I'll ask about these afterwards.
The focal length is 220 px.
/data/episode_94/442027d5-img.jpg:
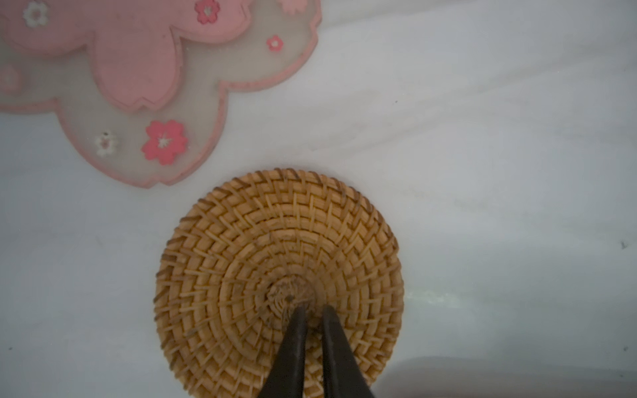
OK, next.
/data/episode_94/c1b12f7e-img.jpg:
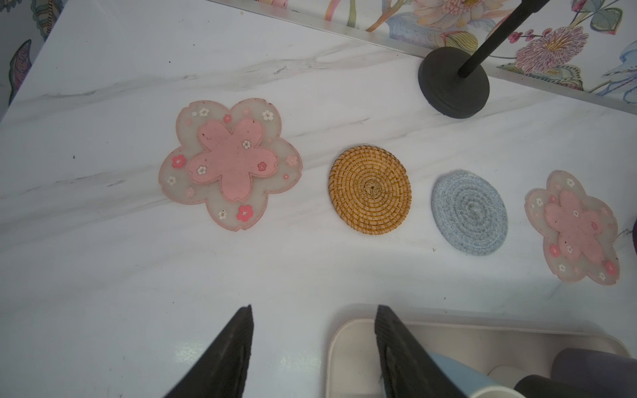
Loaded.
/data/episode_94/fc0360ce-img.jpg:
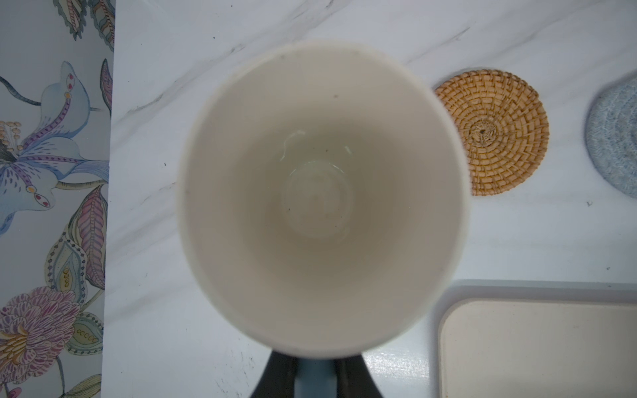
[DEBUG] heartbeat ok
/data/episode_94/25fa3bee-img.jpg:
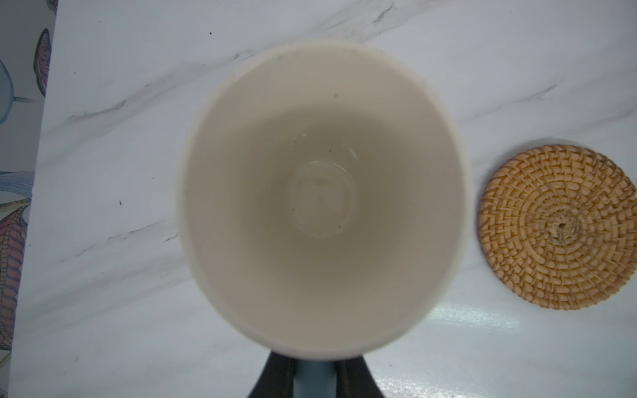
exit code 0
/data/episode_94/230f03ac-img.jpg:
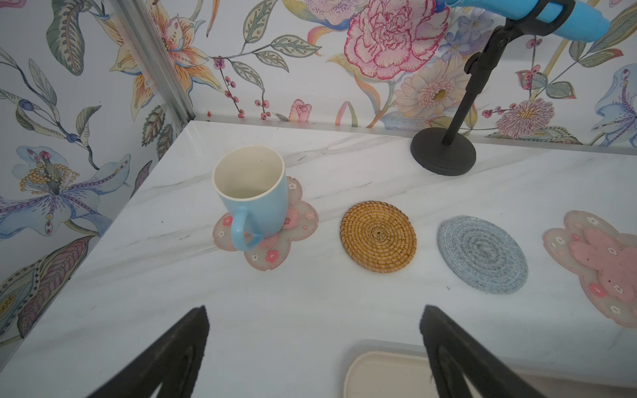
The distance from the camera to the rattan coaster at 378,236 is thirteen inches.
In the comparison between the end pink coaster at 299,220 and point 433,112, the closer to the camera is the end pink coaster at 299,220.
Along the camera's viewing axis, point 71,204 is thirteen inches out.
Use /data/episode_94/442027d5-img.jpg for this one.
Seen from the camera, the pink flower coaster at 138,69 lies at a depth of four inches.
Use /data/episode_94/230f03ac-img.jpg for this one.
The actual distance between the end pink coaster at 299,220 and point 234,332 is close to six inches.
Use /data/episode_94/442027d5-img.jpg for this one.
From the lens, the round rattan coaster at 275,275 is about four inches away.
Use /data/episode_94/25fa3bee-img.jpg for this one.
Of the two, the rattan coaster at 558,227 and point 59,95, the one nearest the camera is the rattan coaster at 558,227.
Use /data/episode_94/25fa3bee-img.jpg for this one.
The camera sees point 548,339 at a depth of six inches.
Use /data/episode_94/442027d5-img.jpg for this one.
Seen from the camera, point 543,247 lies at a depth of four inches.
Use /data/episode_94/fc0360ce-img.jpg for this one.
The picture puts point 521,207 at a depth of eight inches.
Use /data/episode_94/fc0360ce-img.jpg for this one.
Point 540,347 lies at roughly eight inches from the camera.
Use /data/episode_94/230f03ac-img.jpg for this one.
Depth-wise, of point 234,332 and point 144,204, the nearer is point 234,332.
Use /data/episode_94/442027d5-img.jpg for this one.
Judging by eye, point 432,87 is four inches from the camera.
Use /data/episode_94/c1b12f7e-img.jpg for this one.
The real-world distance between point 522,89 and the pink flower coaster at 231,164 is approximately nineteen inches.
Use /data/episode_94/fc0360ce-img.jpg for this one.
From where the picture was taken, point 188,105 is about ten inches away.
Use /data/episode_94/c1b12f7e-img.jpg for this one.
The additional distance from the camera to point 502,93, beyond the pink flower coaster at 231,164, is four inches.
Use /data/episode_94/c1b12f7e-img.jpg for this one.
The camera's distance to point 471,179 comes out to twelve inches.
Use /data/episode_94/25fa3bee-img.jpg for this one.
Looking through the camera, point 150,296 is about seven inches away.
